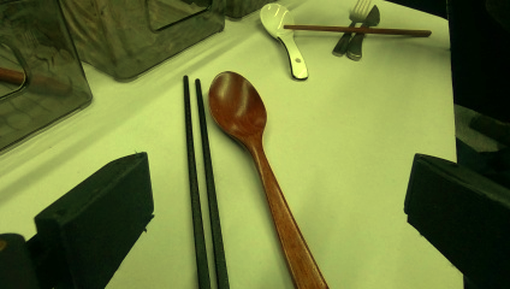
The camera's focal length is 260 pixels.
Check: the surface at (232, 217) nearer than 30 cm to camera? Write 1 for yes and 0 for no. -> 1
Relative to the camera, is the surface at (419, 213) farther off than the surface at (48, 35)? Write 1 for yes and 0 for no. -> 0
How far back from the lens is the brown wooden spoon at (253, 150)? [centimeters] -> Roughly 16.9 cm.
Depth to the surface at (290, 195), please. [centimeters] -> Roughly 16.1 cm.
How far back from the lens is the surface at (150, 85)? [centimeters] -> Roughly 21.4 cm.
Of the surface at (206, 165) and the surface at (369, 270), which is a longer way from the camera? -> The surface at (206, 165).
